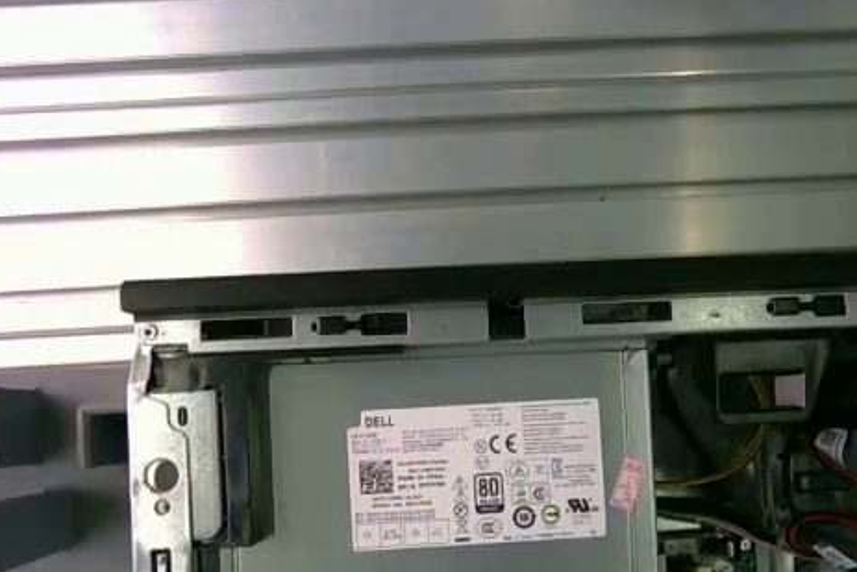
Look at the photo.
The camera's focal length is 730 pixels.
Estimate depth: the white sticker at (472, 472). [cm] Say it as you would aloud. twenty-two centimetres
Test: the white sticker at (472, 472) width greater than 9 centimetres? no
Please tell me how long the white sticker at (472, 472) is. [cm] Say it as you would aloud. eight centimetres
